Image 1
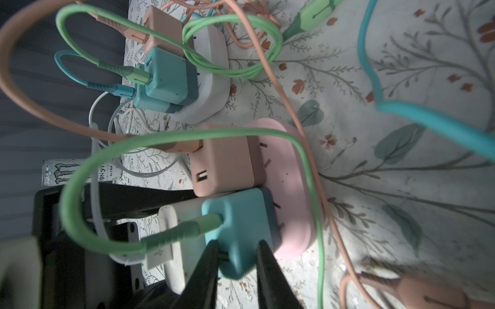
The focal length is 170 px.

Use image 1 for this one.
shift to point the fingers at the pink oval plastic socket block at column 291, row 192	1.4 inches to the right / 0.5 inches up
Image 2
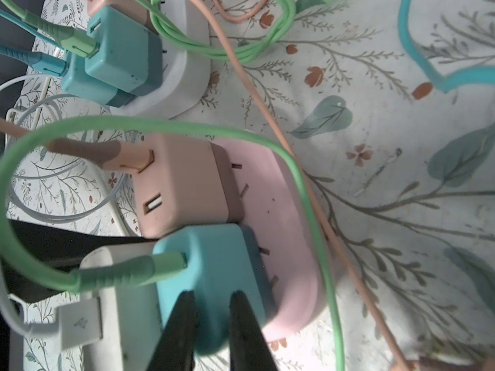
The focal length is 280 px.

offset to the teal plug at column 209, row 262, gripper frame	0.0 inches to the left / 0.4 inches up / 0.3 inches forward
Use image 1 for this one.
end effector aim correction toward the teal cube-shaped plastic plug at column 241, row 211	0.1 inches to the right / 0.5 inches up
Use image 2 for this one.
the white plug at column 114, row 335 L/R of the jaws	left
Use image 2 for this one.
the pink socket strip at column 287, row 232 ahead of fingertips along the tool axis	1.3 inches
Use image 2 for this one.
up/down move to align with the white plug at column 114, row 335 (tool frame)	0.4 inches down
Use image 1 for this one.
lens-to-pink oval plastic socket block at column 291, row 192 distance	4.5 inches
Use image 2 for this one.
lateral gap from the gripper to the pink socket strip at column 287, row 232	1.3 inches to the right
